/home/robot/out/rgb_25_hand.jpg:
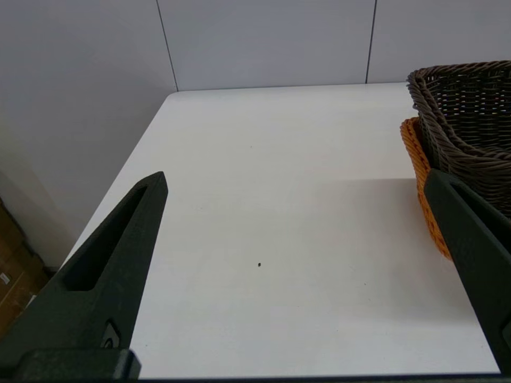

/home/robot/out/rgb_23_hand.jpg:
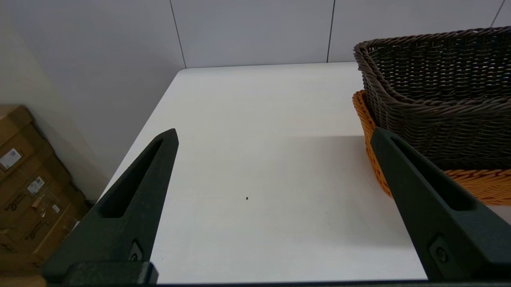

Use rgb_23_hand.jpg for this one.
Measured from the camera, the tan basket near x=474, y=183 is 0.273 m away.
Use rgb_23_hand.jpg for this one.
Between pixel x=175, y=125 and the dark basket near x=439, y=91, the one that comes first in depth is the dark basket near x=439, y=91.
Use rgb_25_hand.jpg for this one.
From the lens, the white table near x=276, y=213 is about 0.427 m away.
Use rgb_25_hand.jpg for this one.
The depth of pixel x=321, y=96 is 0.692 m.
